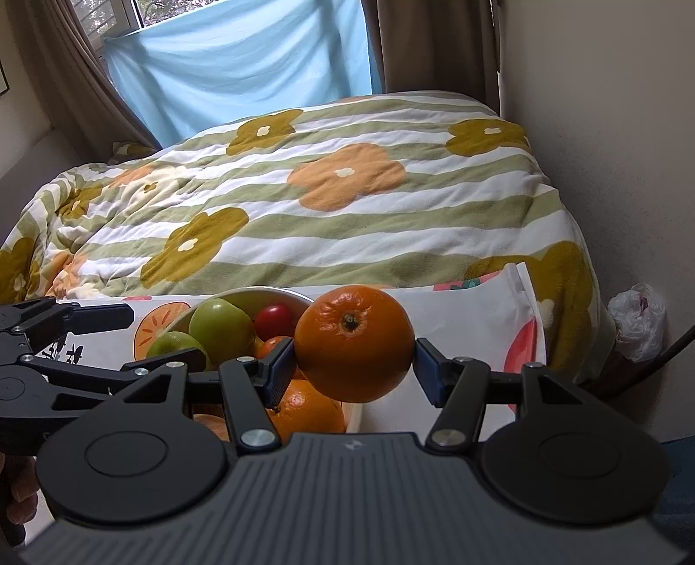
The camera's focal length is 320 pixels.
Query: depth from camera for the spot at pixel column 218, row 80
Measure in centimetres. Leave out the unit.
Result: 125.2
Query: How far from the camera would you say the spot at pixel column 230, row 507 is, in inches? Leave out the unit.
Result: 1.5
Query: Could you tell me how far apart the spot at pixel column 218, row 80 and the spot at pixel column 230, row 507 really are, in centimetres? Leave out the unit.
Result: 164.0
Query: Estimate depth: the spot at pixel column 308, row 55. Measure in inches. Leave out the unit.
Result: 47.7
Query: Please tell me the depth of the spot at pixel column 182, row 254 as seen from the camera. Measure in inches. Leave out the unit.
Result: 26.6
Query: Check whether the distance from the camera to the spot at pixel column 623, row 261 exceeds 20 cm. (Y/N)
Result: Y
